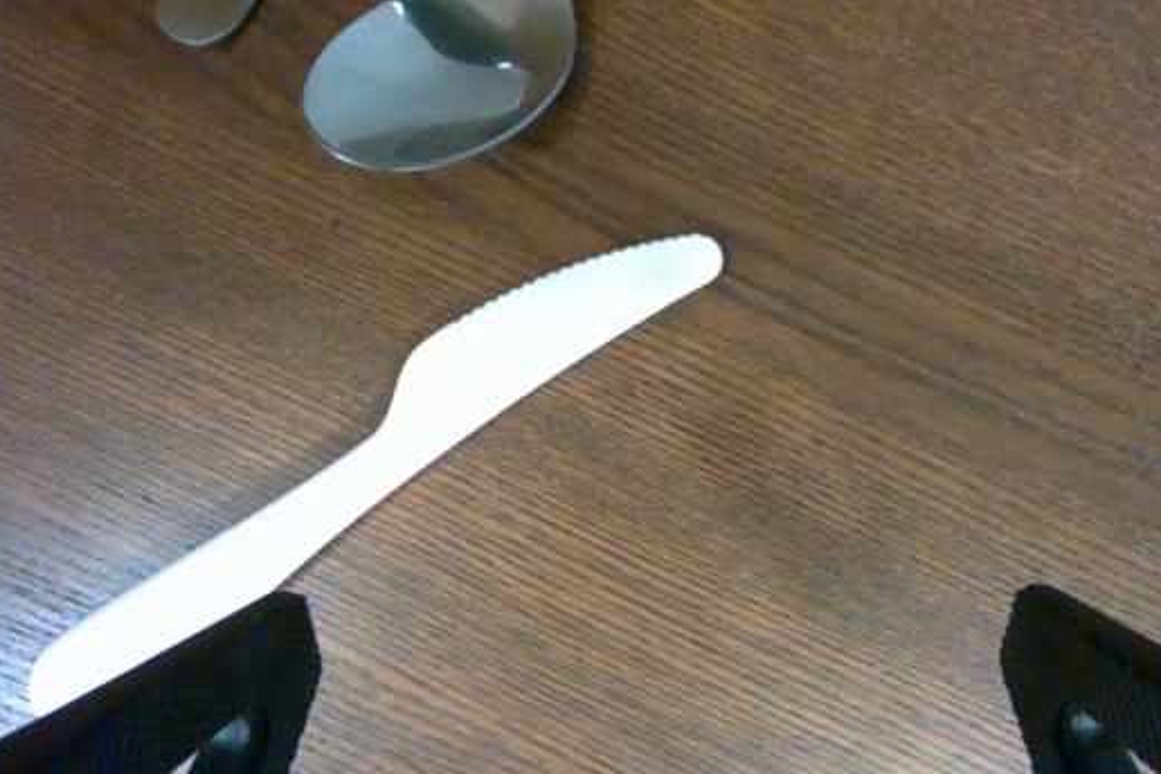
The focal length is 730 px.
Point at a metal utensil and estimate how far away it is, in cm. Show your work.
Position in the image: (192, 7)
Edge pixels: (156, 4), (250, 4)
Apparent span = 250 - 156 = 94 px
Actual span ≈ 2.2 cm
Distance = focal length * actual span / apparent span = 730 * 2.2 / 94 = 17.1 cm
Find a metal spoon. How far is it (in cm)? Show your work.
Position in the image: (442, 73)
Edge pixels: (312, 124), (572, 17)
Apparent span = sqrt((572 - 312)^2 + (124 - 17)^2) = 281 px
Actual span ≈ 6.2 cm
Distance = focal length * actual span / apparent span = 730 * 6.2 / 281 = 16.1 cm
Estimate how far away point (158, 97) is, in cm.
16.6
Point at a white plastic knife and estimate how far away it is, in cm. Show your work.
Position in the image: (520, 338)
Edge pixels: (30, 689), (670, 238)
Apparent span = sqrt((670 - 30)^2 + (689 - 238)^2) = 783 px
Actual span ≈ 17.2 cm
Distance = focal length * actual span / apparent span = 730 * 17.2 / 783 = 16.0 cm
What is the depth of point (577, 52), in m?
0.165
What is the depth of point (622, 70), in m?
0.165
